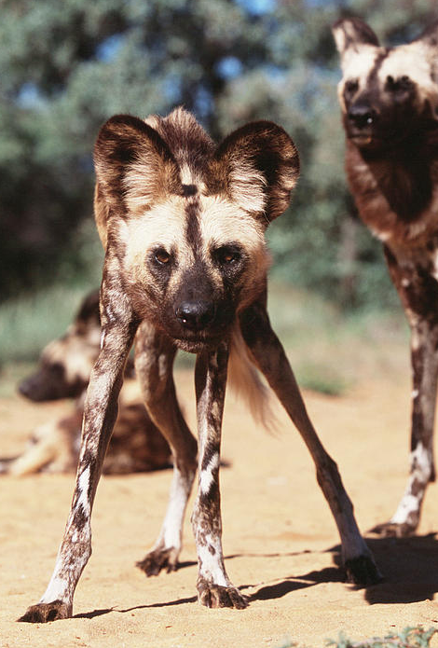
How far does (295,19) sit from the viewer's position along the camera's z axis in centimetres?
1701

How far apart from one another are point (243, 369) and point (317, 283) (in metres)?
12.9

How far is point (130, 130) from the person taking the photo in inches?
126

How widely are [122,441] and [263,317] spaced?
285 cm

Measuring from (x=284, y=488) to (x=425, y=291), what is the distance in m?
1.76

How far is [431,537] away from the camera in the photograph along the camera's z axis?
479 cm

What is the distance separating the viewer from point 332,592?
11.6 ft

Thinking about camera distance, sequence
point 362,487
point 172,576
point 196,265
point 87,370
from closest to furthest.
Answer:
1. point 196,265
2. point 172,576
3. point 362,487
4. point 87,370

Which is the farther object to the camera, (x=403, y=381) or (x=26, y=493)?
(x=403, y=381)

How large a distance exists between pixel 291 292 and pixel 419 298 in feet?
39.0

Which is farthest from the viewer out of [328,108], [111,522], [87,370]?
[328,108]

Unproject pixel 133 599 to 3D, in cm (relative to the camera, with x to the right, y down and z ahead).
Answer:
(-31, 101, 338)

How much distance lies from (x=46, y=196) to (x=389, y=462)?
1155 centimetres

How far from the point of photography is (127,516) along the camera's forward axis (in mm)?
5266

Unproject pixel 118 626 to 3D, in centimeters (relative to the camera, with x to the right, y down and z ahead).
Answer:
(-32, 96, 295)

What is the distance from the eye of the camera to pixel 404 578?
12.6 ft

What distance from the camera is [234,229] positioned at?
321 centimetres

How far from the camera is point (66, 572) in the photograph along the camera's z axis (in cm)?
305

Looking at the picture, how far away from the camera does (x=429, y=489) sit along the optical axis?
19.4 feet

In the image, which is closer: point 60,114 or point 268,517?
point 268,517

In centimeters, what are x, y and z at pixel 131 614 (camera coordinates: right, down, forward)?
(-29, 98, 312)

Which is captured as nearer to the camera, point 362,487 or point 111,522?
point 111,522

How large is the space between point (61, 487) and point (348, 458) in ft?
7.52
